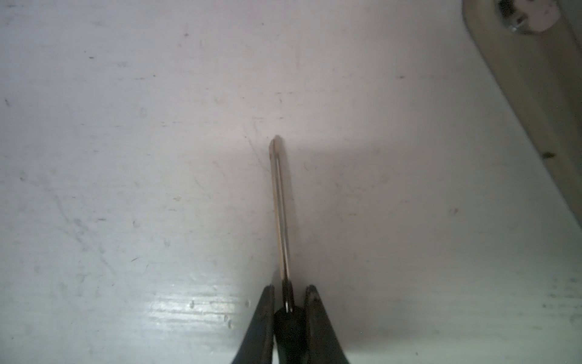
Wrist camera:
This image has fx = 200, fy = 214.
[request] distance the screwdriver near (280, 204) and the spot at pixel (243, 225)
[reply] 2.0 cm
[request] What is the distance between the camera and the screwdriver near (280, 204)?
A. 2.5 cm B. 9.6 cm C. 4.9 cm D. 19.0 cm
[reply] B.
[request] How far into the scene is the spot at pixel (250, 241), counting from the camera?
A. 9.7 cm B. 21.0 cm C. 45.5 cm D. 98.6 cm
[reply] A.
[request] For the log: distance between the spot at pixel (325, 71) and the spot at pixel (250, 241)?
A. 8.3 cm B. 14.0 cm
[reply] A.
[request] How far back from the lens is the spot at pixel (229, 191)?
A. 14.3 cm B. 21.3 cm C. 31.7 cm D. 9.7 cm
[reply] D.
[request] What's the range from the camera to the spot at pixel (379, 46)?
A. 4.8 cm B. 2.5 cm C. 9.5 cm
[reply] C.
